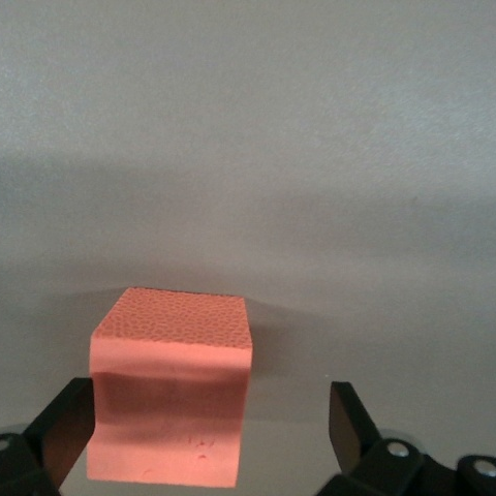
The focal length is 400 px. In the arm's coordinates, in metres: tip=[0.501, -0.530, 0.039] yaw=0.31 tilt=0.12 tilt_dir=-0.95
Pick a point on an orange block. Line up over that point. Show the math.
Orange block: at (171, 351)
Where the gripper would land: (212, 403)
Error right in the image ≈ -0.014 m
Error up in the image ≈ 0.028 m
Image right, in the arm's axes = (cos(yaw), sin(yaw)) = (cos(0.31), sin(0.31)) = (0.952, 0.305)
Image up, in the arm's axes = (-sin(yaw), cos(yaw)) = (-0.305, 0.952)
Move = error right * image right + error up * image up = -0.014 * (0.952, 0.305) + 0.028 * (-0.305, 0.952) = (-0.022, 0.022) m
Target = tip + move = (0.501, -0.530) + (-0.022, 0.022) = (0.479, -0.508) m
Distance to move = sqrt((-0.022)^2 + 0.022^2) = 0.031 m
Lined up before moving (within 0.02 m)? 0.031 >= 0.02, so no
